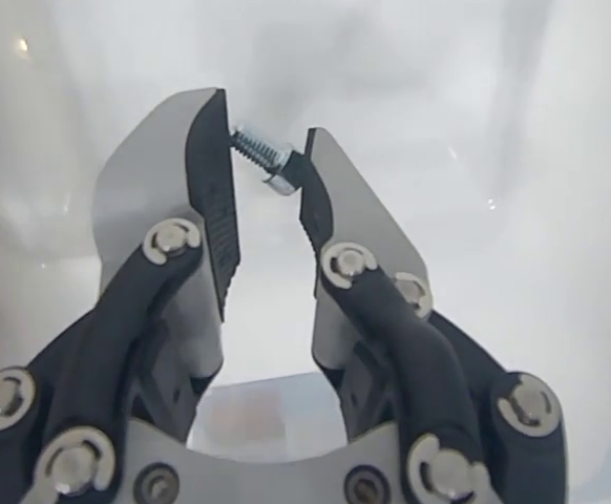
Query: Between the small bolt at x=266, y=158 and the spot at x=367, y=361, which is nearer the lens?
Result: spot at x=367, y=361
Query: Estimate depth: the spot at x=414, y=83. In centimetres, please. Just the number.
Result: 15.1
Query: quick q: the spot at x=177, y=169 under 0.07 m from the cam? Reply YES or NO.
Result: NO.
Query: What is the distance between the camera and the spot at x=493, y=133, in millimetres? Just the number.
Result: 170
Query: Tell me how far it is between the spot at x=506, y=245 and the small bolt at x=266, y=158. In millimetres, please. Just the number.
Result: 117
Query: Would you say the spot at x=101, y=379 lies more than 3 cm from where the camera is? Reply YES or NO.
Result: YES.
